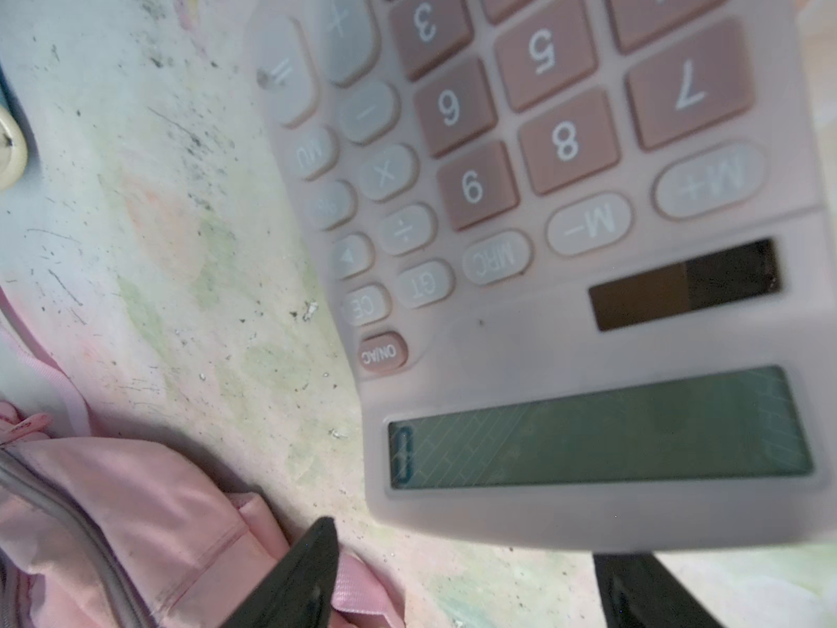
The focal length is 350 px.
To set a sponge in the same half of the image as the part of the bag at (115,543), should the robot put it in the right or left half?
Answer: left
If the bag at (115,543) were shoved to the left across the picture, would it head toward the middle or the edge?
Answer: the edge
